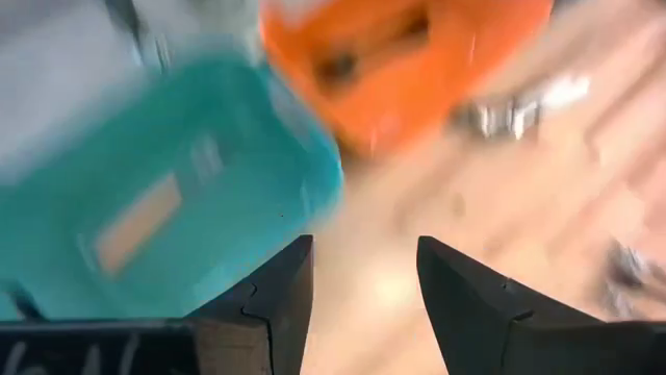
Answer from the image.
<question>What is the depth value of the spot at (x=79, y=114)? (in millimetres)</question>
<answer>385</answer>
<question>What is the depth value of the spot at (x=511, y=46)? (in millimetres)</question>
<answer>451</answer>
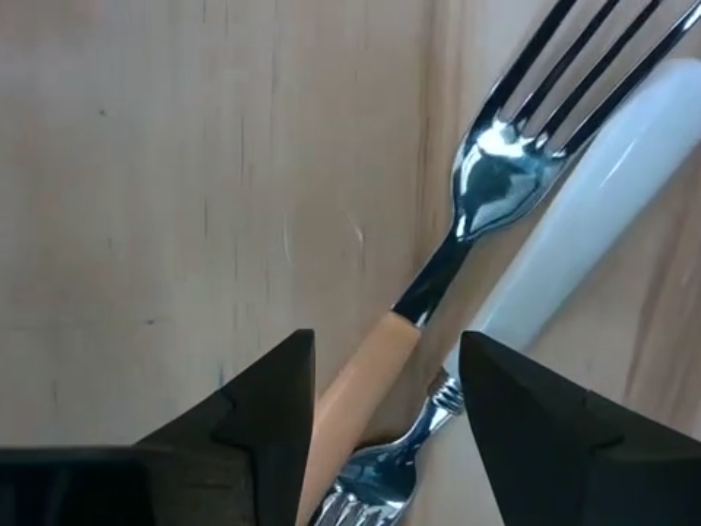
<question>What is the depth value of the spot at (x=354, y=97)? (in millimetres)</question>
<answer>109</answer>
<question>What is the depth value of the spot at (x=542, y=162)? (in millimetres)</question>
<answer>108</answer>
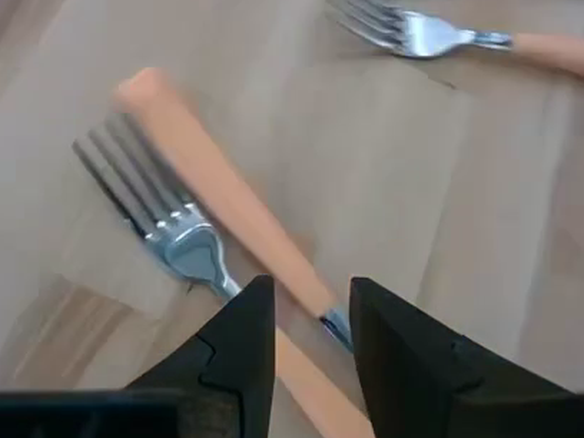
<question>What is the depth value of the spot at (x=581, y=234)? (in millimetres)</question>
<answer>212</answer>
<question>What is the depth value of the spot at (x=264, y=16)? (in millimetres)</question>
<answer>199</answer>
